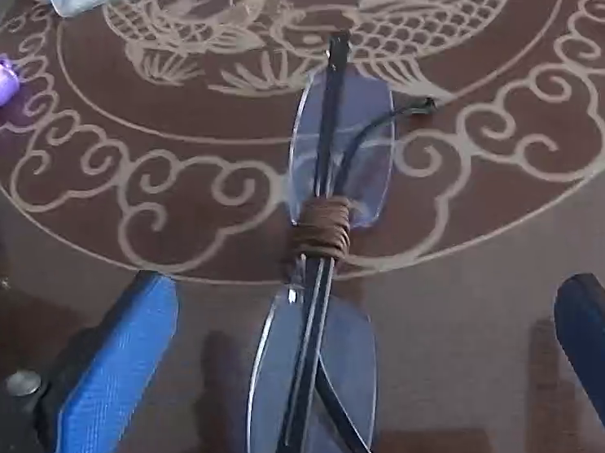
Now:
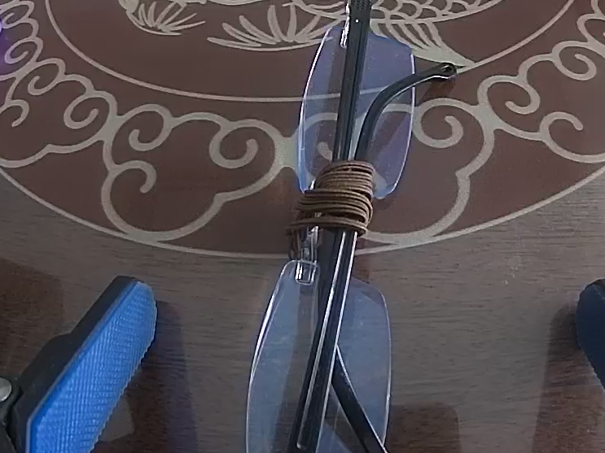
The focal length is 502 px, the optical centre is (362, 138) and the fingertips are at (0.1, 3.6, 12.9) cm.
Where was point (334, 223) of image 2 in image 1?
[316, 252]
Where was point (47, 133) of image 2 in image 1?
[67, 180]
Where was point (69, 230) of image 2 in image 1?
[90, 267]
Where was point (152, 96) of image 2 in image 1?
[160, 142]
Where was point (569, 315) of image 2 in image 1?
[546, 322]
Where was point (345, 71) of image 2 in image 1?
[324, 113]
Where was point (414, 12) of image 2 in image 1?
[397, 49]
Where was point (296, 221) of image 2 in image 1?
[287, 251]
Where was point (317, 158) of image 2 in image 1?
[307, 192]
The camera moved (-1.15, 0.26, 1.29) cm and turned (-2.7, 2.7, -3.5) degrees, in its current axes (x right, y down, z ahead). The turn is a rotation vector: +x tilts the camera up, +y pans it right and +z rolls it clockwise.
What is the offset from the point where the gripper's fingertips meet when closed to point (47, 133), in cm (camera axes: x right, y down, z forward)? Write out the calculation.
Same point in image 1: (67, 180)
Lens distortion: too large to triangulate
Estimated depth ≈ 14.1 cm
Right of the camera ≈ -10.3 cm
Down from the camera ≈ -0.2 cm
Offset = (right, down, depth) - fingertips = (-10.3, -0.2, 14.1) - (0.1, 3.6, 12.9) = (-10.4, -3.8, 1.2) cm
If I closed now, would that point be between the fingertips? no
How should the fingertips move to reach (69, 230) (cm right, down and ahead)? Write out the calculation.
Same point in image 1: (90, 267)
Lens distortion: too large to triangulate
Estimated depth ≈ 12.2 cm
Right of the camera ≈ -8.2 cm
Down from the camera ≈ 2.6 cm
Offset = (right, down, depth) - fingertips = (-8.2, 2.6, 12.2) - (0.1, 3.6, 12.9) = (-8.3, -1.0, -0.7) cm
If I closed now, would that point be between the fingertips? no
